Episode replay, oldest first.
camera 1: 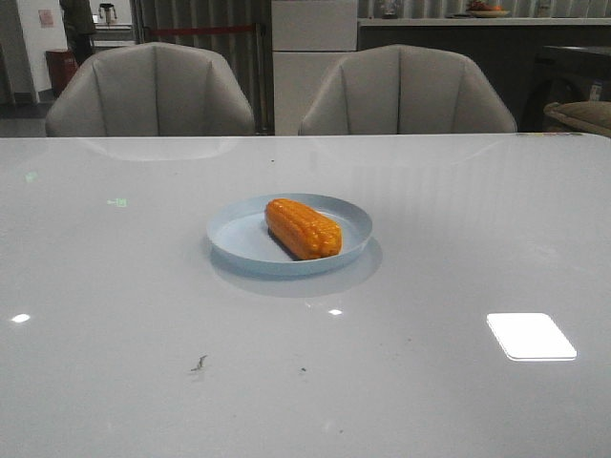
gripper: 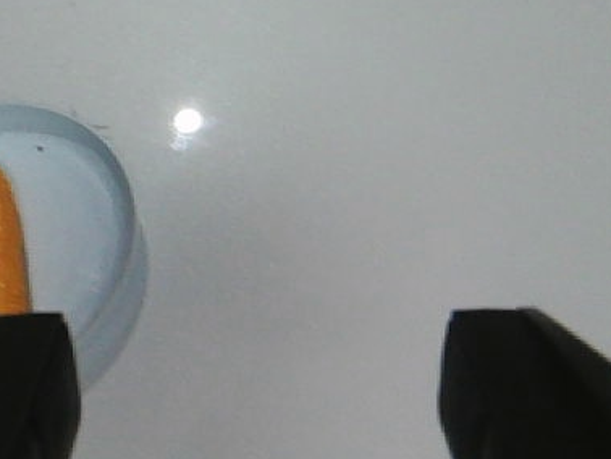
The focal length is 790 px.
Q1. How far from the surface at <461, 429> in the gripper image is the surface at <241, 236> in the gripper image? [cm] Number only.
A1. 38.6

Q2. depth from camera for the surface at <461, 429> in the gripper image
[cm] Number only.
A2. 10.5

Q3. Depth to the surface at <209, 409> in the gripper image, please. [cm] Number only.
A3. 45.0

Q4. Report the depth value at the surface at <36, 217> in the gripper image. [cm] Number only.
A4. 48.3

